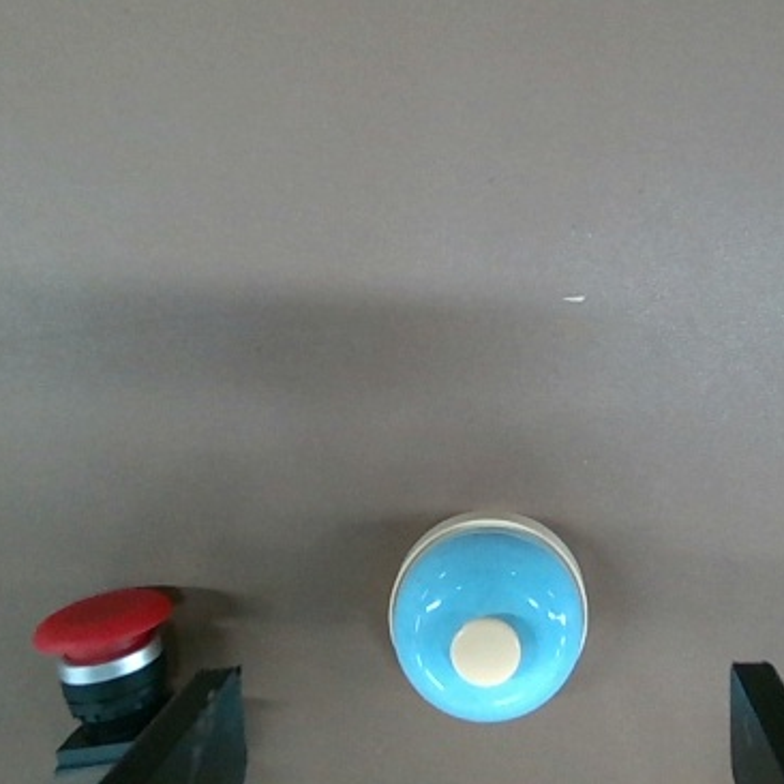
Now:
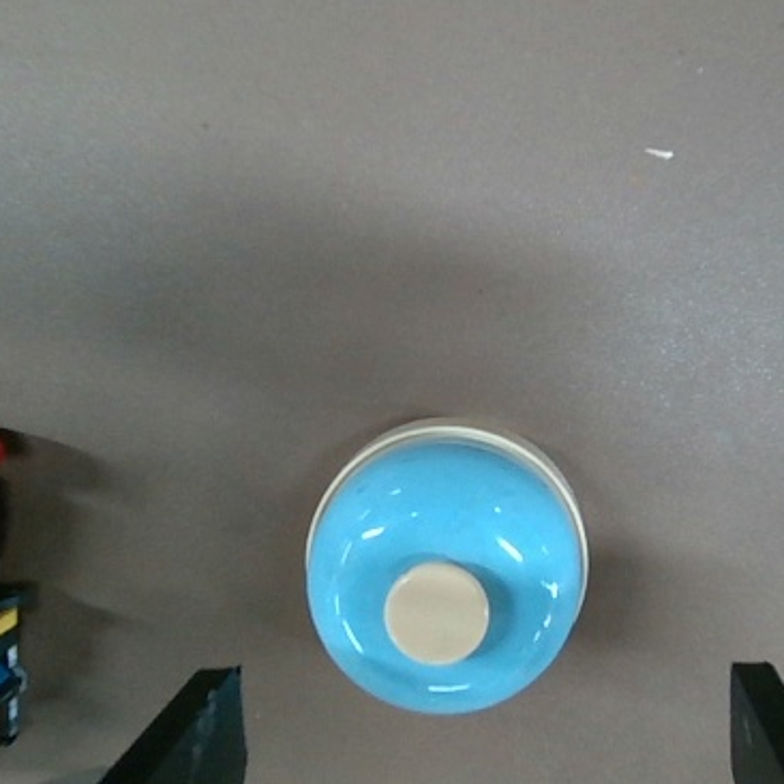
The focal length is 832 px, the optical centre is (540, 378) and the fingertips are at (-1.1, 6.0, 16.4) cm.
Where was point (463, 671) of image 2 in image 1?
[513, 686]
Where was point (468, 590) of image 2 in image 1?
[503, 632]
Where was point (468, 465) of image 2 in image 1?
[487, 547]
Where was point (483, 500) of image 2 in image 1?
[501, 569]
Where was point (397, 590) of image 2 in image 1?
[456, 641]
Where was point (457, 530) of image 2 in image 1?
[488, 593]
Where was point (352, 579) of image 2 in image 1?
[425, 641]
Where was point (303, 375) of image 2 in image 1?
[361, 505]
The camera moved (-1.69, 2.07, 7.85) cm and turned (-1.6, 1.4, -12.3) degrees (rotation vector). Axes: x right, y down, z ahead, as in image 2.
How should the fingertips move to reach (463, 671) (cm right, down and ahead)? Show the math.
Match in image 1: (513, 686)
Lens distortion: small
Corrected for the turn = (513, 686) rotated by (1.6, -1.4, 12.3) degrees = (431, 646)
Disparity in x = 431 - 463 = -32 px
Pixels from centre = 431 - 540 = -109 px
Depth = (focal length × move right - pixels from centre × move ahead) / disparity = (832 × (-1.69) - (-109) × 7.85) / (-32) = (-1406.08 - (-855.65)) / (-32) = -550.43 / (-32) = 17.2 cm
Right of the camera = (x - centre x) × depth / focal length = (463 - 540) × 17.2 / 832 = -1.6 cm
Down from the camera = (y - centre y) × depth / focal length = (671 - 378) × 17.2 / 832 = 6.1 cm
From the fingertips = (right, down, depth) - fingertips = (-1.6, 6.1, 17.2) - (-1.1, 6.0, 16.4) = (-0.5, 0.1, 0.8) cm
Would closing now pinch that exact spot? maybe
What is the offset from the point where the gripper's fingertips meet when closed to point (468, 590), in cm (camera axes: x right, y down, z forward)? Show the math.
Match in image 1: (503, 632)
Lens distortion: small
Corrected for the turn = (503, 632) rotated by (1.6, -1.4, 12.3) degrees = (433, 592)
Disparity in x = 433 - 468 = -35 px
Pixels from centre = 433 - 540 = -107 px
Depth = (focal length × move right - pixels from centre × move ahead) / disparity = (832 × (-1.69) - (-107) × 7.85) / (-35) = (-1406.08 - (-839.95)) / (-35) = -566.13 / (-35) = 16.2 cm
Right of the camera = (x - centre x) × depth / focal length = (468 - 540) × 16.2 / 832 = -1.4 cm
Down from the camera = (y - centre y) × depth / focal length = (590 - 378) × 16.2 / 832 = 4.1 cm
From the fingertips = (right, down, depth) - fingertips = (-1.4, 4.1, 16.2) - (-1.1, 6.0, 16.4) = (-0.3, -1.9, -0.2) cm
Would closing now pinch that exact spot? no
